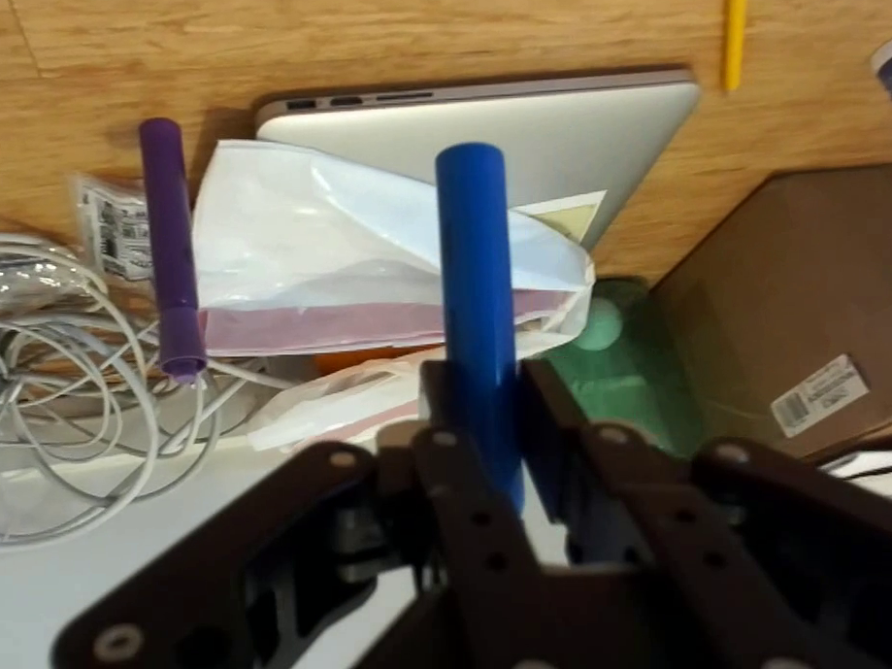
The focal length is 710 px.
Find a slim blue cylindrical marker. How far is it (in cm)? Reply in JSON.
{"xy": [478, 281], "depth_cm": 16.2}
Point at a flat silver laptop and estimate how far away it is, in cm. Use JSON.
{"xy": [557, 145], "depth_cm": 35.5}
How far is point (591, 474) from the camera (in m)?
0.12
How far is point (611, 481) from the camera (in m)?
0.11
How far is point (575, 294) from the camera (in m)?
0.41
